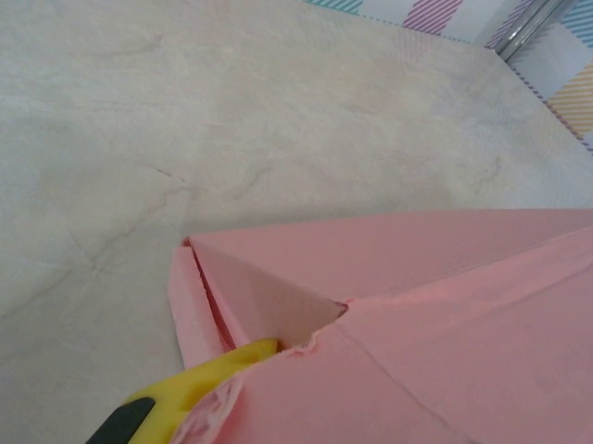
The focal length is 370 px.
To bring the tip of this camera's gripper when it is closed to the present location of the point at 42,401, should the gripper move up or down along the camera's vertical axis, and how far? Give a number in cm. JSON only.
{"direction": "down", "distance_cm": 3.0}

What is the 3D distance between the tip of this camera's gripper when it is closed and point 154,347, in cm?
8.8

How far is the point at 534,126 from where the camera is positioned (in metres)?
0.490

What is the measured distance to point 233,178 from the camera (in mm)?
226

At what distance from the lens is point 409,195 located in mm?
287

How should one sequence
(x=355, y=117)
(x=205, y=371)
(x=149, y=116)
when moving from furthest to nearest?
(x=355, y=117), (x=149, y=116), (x=205, y=371)

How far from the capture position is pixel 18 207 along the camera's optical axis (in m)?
0.166

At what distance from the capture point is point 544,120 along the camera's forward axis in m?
0.519

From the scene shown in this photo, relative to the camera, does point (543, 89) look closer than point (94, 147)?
No

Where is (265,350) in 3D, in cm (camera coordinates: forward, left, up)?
(8.5, 0.6, -3.0)

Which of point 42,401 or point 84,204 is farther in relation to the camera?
point 84,204

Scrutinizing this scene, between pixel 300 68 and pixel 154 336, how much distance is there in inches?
10.57

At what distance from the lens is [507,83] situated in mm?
547

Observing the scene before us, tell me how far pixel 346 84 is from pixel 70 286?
0.293 m

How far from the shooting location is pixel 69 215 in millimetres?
173

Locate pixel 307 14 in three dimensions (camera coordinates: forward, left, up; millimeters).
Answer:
(406, -18, 235)

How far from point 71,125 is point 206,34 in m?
0.156

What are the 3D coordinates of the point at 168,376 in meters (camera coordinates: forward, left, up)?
(0.151, 0.051, -0.064)

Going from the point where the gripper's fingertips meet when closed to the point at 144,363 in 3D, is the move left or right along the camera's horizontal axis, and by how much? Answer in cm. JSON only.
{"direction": "left", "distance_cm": 6.2}

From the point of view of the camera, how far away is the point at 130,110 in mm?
225

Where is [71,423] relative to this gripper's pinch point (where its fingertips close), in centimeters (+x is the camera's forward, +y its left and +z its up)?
(3.8, 8.0, -3.7)

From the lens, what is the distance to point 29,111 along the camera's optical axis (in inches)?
7.75

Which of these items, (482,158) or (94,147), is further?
(482,158)

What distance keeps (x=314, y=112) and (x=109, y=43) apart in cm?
15.9

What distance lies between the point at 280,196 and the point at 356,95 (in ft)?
0.548

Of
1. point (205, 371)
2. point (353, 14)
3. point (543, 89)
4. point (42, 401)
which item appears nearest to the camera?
point (205, 371)

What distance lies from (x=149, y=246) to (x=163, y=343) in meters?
0.049
